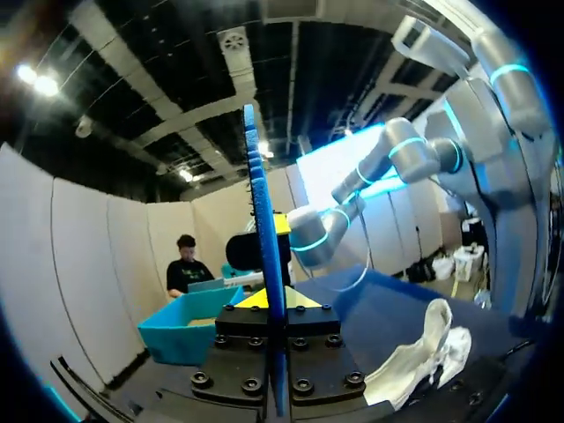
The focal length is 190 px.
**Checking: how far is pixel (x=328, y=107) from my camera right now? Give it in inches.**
159.8 inches

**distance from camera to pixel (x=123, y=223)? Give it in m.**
1.647 meters

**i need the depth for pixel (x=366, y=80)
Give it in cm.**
320.3 centimeters

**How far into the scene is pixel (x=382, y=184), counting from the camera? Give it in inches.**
60.1 inches

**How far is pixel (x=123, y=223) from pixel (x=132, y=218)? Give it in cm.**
19.4 centimeters

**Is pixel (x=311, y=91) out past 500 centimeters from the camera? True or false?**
false

